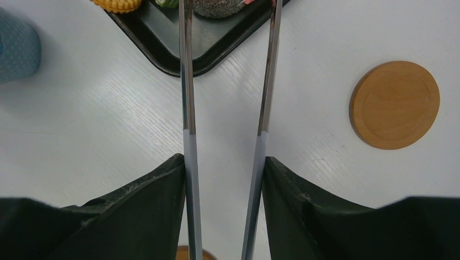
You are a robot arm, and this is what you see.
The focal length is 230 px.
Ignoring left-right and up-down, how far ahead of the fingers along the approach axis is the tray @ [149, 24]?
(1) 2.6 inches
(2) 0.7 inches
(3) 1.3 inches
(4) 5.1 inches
4
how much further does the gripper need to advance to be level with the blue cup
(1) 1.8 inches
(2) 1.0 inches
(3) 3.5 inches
3
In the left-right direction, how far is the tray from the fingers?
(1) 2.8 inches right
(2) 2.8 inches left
2
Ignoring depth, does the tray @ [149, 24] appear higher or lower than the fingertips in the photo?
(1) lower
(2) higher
2
